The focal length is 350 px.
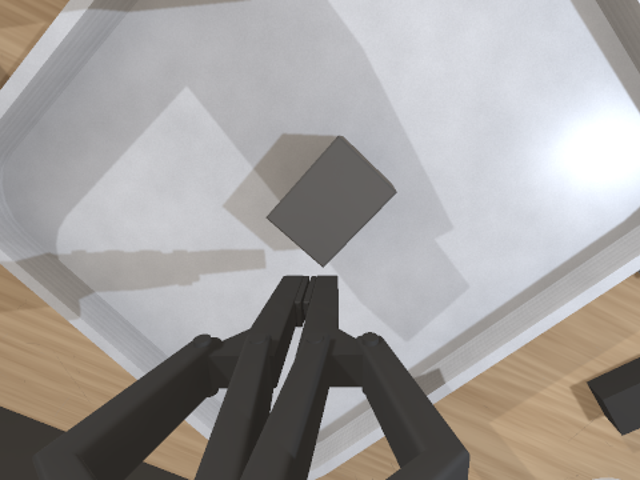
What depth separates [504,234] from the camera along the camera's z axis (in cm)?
17.3

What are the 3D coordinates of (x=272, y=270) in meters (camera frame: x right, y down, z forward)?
(-0.025, 0.017, 0.196)

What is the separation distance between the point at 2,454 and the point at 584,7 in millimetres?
715

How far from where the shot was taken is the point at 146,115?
0.182 m

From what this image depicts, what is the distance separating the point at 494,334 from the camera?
18.2cm

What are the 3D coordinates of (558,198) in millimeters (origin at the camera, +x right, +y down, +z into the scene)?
(123, -21, 165)

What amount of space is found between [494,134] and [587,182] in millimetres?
54

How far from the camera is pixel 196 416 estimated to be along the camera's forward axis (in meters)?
0.208

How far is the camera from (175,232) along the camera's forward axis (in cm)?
19.8

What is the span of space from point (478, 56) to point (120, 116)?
176 millimetres

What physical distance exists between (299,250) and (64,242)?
0.131m

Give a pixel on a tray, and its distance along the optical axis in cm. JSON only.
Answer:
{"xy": [431, 92], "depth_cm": 16.0}

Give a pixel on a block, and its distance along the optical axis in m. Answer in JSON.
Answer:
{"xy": [332, 202], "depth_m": 0.148}

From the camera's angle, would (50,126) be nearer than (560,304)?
No

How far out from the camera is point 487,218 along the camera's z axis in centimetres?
17.2

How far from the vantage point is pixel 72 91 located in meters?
0.184

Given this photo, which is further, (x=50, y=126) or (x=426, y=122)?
(x=50, y=126)

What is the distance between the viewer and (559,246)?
0.561 feet
